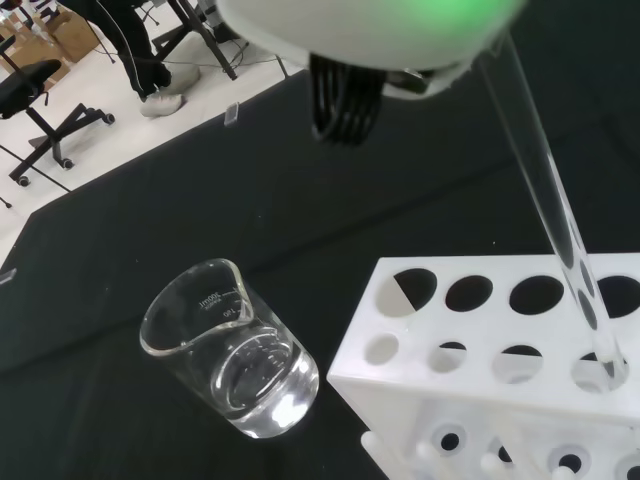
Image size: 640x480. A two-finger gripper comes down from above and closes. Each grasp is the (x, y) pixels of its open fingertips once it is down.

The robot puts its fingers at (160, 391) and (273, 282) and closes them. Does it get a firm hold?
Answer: Yes

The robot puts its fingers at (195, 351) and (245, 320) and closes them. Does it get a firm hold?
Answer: No

